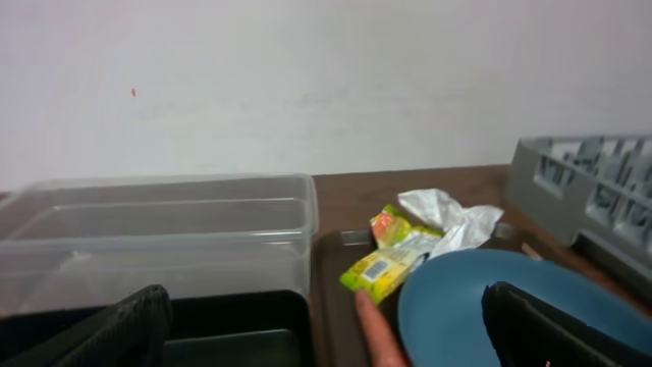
The distance from the camera to the spot at (393, 136) is 633mm.
The distance from the camera to the spot at (304, 136) is 606mm.
The distance from the camera to the spot at (595, 230) is 395mm.
